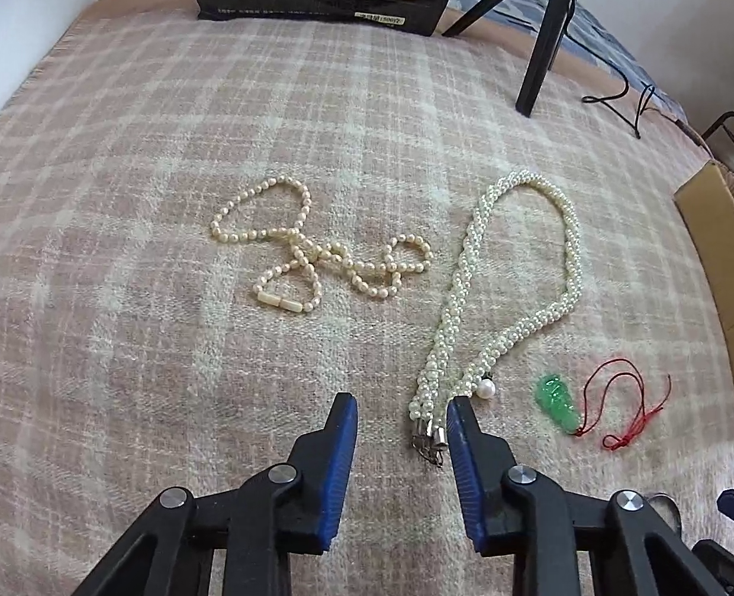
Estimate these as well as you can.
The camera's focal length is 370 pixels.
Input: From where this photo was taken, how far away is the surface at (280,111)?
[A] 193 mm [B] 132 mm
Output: [A]
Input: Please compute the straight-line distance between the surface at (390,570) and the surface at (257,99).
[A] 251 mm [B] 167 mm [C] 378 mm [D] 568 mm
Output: [A]
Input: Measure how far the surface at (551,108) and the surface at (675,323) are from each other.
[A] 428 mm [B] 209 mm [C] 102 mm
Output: [B]
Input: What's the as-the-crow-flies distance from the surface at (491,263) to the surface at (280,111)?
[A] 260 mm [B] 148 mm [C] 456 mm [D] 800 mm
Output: [B]
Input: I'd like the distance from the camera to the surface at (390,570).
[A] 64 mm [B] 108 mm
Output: [B]
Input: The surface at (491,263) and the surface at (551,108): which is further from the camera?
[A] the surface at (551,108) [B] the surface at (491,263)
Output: [A]
